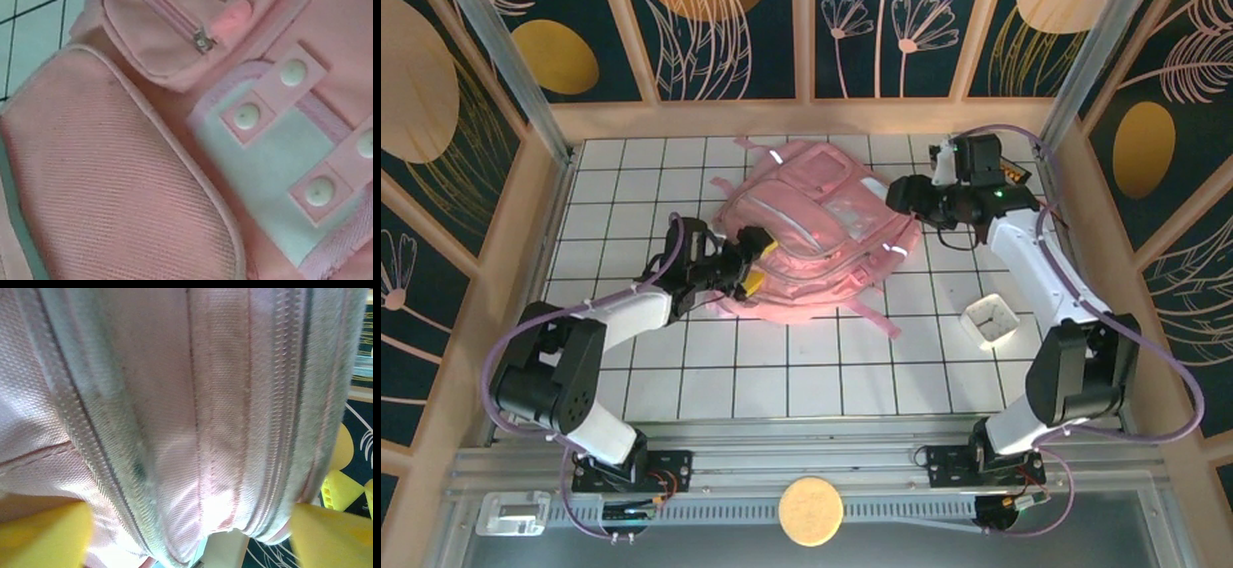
### I want to know how far the point at 77,204 is from the camera. No need to be exact.
11 inches

### From the camera's point of view, which is nearer: the point at 232,30 or the bag seen at 321,128?
the bag seen at 321,128

### How far apart are the bag seen at 321,128 and the point at 77,204 in real space, point to point? No need to be exact.
5 inches

### Depth reading at the point at 282,222? No need to be exact.
9 inches

